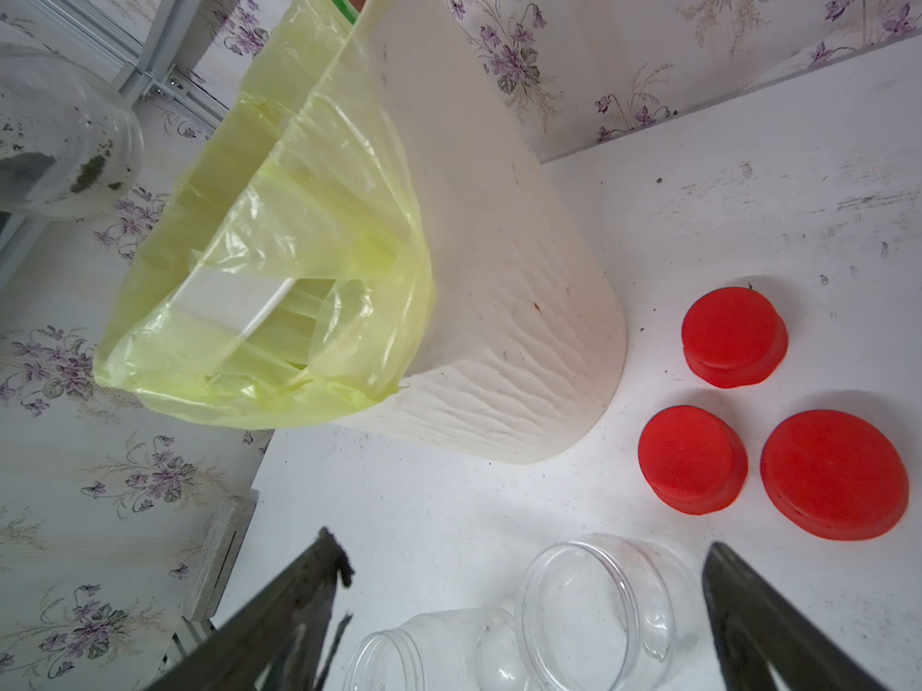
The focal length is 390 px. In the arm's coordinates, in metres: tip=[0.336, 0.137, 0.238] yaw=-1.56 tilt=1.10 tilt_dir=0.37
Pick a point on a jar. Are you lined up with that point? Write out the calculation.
Jar: pixel (610, 606)
Spot straight below the gripper: (714, 579)
Error right in the image ≈ -0.023 m
Error up in the image ≈ -0.012 m
Image right, in the arm's axes = (cos(yaw), sin(yaw)) = (cos(-1.56), sin(-1.56)) = (0.011, -1.000)
Image up, in the arm's axes = (-sin(yaw), cos(yaw)) = (1.000, 0.011)
Move = error right · image right + error up · image up = -0.023 · (0.011, -1.000) + (-0.012) · (1.000, 0.011) = (-0.012, 0.023) m
New position = tip + move = (0.336, 0.137) + (-0.012, 0.023) = (0.324, 0.160) m
Length of the move = √((-0.012)² + 0.023²) = 0.026 m
Lined up (within 0.02 m)? 0.026 ≥ 0.02, so no
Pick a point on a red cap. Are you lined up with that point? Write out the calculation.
Red cap: pixel (832, 469)
Spot straight below the gripper: (714, 579)
Error right in the image ≈ 0.082 m
Error up in the image ≈ 0.052 m
Image right, in the arm's axes = (cos(yaw), sin(yaw)) = (cos(-1.56), sin(-1.56)) = (0.011, -1.000)
Image up, in the arm's axes = (-sin(yaw), cos(yaw)) = (1.000, 0.011)
Move = error right · image right + error up · image up = 0.082 · (0.011, -1.000) + 0.052 · (1.000, 0.011) = (0.053, -0.081) m
New position = tip + move = (0.336, 0.137) + (0.053, -0.081) = (0.389, 0.056) m
Length of the move = √(0.053² + (-0.081)²) = 0.097 m
Lined up (within 0.02 m)? 0.097 ≥ 0.02, so no
